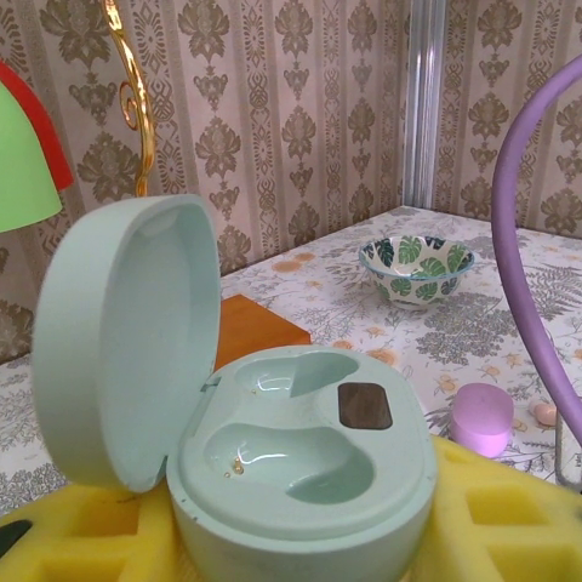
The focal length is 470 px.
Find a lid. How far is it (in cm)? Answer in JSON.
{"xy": [127, 320], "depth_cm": 6.8}
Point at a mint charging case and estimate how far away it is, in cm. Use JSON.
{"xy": [295, 457], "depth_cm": 7.2}
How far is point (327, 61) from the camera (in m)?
0.672
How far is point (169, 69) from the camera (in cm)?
51.2
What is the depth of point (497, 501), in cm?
6.8
